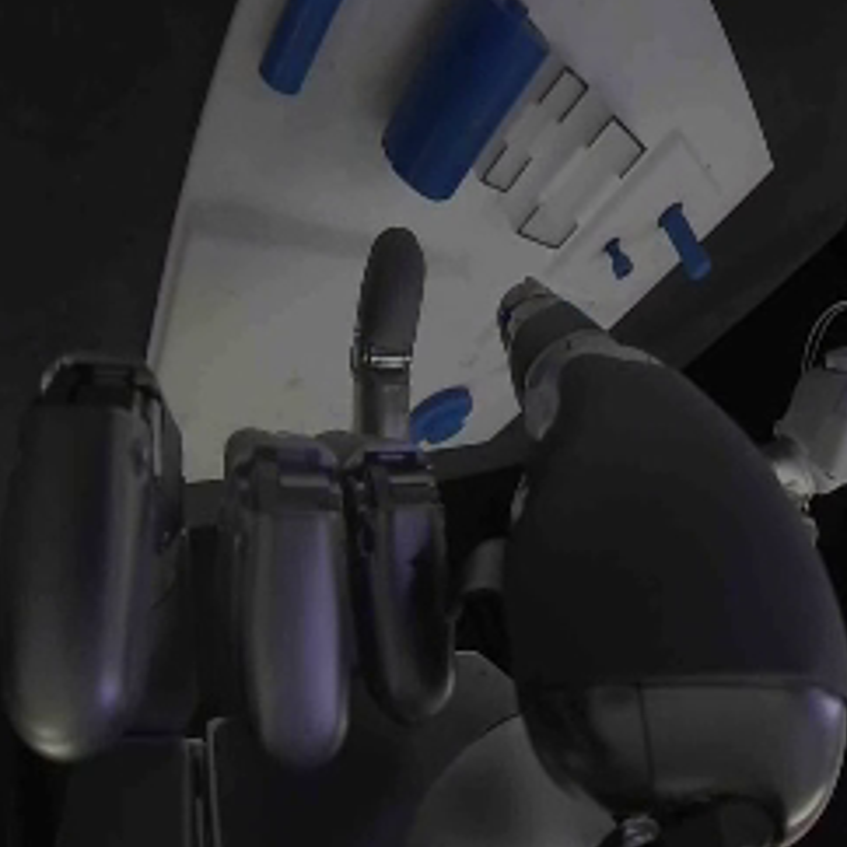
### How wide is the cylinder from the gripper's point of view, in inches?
That'd be about 1.2 inches.

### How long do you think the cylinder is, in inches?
Roughly 2.4 inches.

